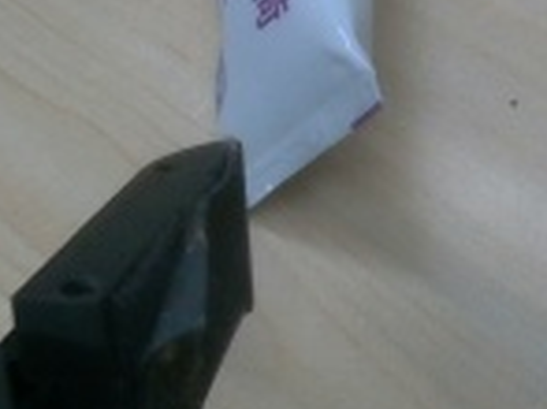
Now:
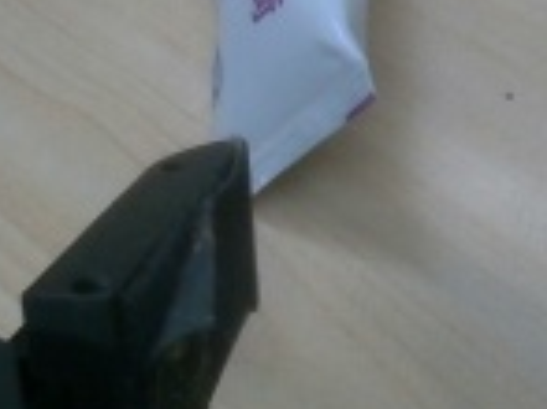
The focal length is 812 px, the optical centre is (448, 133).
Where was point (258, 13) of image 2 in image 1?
[262, 19]
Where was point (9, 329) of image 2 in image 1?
[0, 332]
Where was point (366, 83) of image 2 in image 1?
[374, 92]
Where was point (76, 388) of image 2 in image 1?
on the gripper
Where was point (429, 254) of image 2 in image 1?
[434, 262]
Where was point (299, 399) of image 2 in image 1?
out of view
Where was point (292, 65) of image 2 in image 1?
[297, 72]
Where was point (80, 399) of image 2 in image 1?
on the gripper
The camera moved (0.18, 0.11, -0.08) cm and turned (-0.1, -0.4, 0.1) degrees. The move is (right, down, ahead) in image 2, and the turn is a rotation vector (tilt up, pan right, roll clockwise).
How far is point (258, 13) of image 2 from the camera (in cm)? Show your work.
In image 1: (262, 19)
Lens distortion: small
Corrected for the turn = (262, 19) rotated by (0.1, 0.4, -0.1) degrees = (268, 18)
Shift in x = 268 − 258 = 10 px
Pixels from centre = 268 − 448 = -180 px
Depth = (focal length × move right − pixels from centre × move ahead) ÷ shift = (812 × 0.18 − (-180) × (-0.08)) ÷ 10 = (146.16 − 14.4) ÷ 10 = 131.76 ÷ 10 = 13.2 cm
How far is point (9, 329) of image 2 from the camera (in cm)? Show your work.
In image 1: (0, 332)
Lens distortion: small
Corrected for the turn = (0, 332) rotated by (0.1, 0.4, -0.1) degrees = (8, 331)
Shift in y = 331 − 329 = 2 px, too small to triangulate
Estimated depth ≈ 13.9 cm
